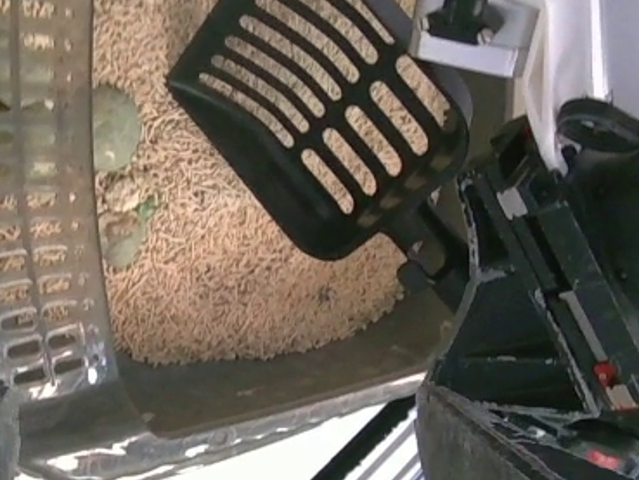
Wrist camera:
Which side of centre, right or left, is the only one the part of the litter box located at [109, 421] is absent from?
=> right
If I add a logo on one half, which half makes it overlap the part of the litter box located at [109, 421], right or left?
=> left
